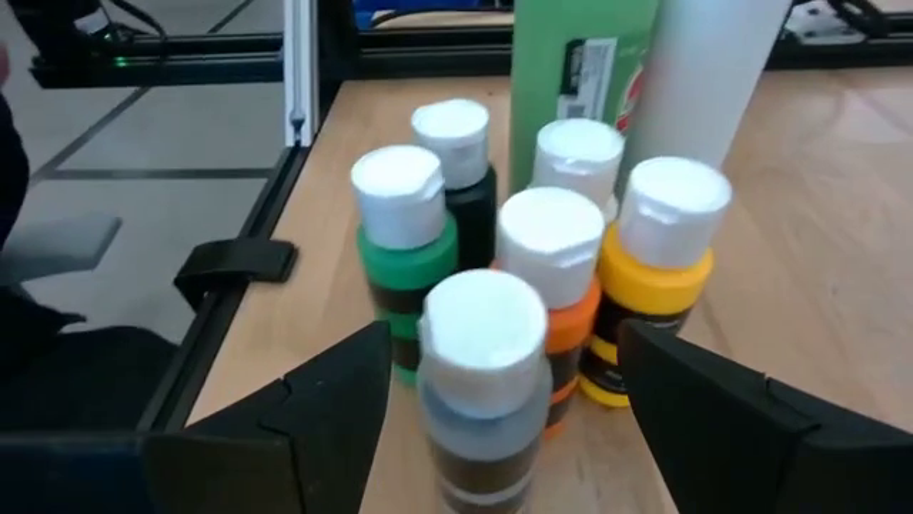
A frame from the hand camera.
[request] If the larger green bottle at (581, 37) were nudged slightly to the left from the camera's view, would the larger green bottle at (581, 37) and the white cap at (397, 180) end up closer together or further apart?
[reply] closer together
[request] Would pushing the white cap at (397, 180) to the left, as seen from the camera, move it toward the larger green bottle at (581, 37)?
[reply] no
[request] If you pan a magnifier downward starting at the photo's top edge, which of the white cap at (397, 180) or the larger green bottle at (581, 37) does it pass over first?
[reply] the larger green bottle
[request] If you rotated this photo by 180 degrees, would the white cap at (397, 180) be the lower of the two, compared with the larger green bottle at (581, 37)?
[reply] no
